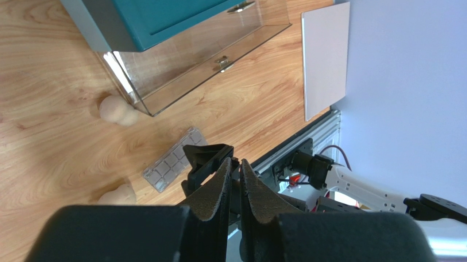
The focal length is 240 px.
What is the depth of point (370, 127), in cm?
84.3
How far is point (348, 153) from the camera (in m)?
0.951
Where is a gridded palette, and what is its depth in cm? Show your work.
Location: (161, 173)
Edge pixels: (150, 183), (201, 134)
Size in pixels = sqrt((201 - 150)^2 + (183 - 134)^2) = 71 px
Physical size ≈ 12.7 cm
Distance from the camera = focal length * physical size / size in pixels = 240 * 12.7 / 71 = 42.9 cm
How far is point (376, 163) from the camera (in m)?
0.881
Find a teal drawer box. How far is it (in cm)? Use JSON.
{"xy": [124, 26], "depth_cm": 18.9}
